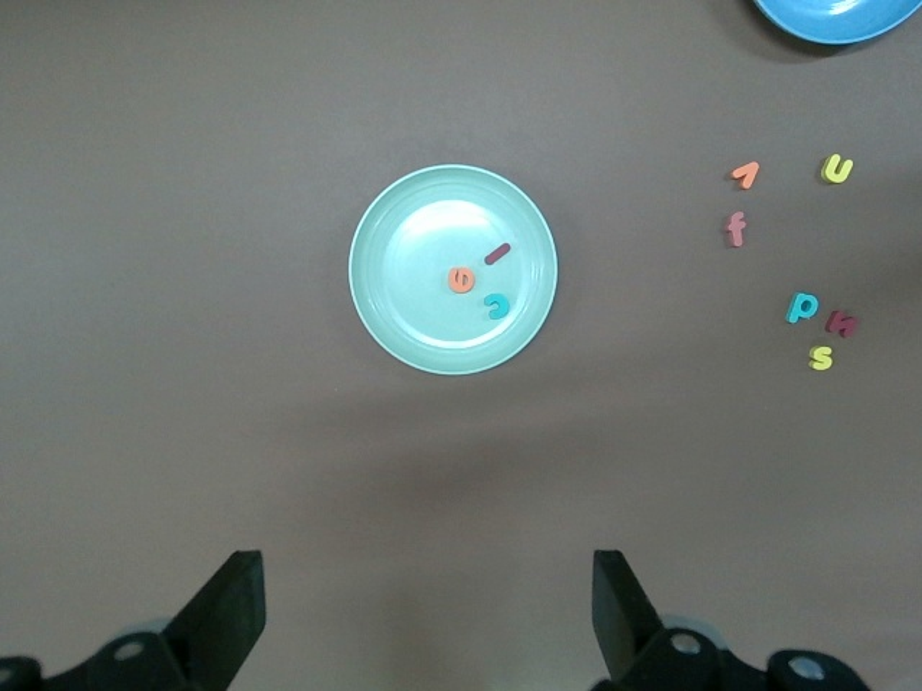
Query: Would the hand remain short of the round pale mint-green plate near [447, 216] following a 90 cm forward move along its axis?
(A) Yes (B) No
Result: (B) No
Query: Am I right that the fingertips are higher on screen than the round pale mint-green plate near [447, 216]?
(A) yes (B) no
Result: (B) no
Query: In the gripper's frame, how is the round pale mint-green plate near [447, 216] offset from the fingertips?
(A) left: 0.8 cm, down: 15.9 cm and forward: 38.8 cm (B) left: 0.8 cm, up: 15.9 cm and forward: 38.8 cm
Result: (B) left: 0.8 cm, up: 15.9 cm and forward: 38.8 cm
